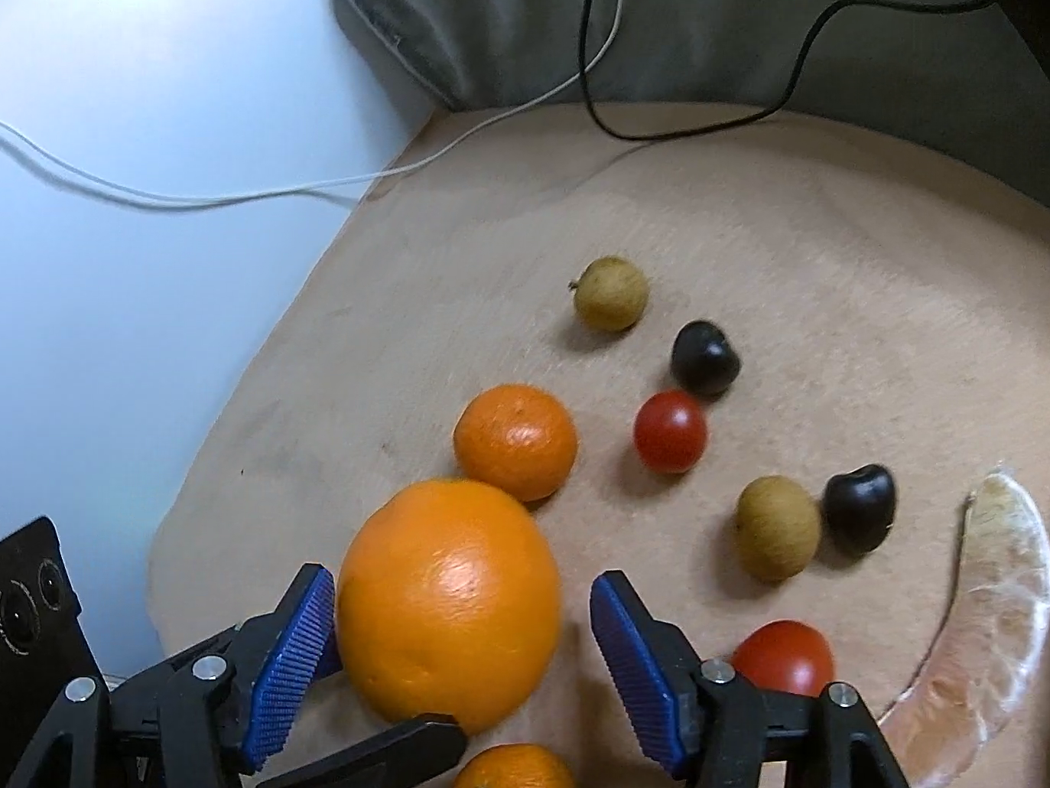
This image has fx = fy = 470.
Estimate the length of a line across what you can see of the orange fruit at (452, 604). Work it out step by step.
Physical size ≈ 6.0 cm
Opposite edges: (337, 585), (560, 622)
Size in pixels = √((560 - 337)² + (622 - 585)²) = 226 px
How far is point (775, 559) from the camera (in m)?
0.10
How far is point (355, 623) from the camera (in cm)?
11.4
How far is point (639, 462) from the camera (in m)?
0.15
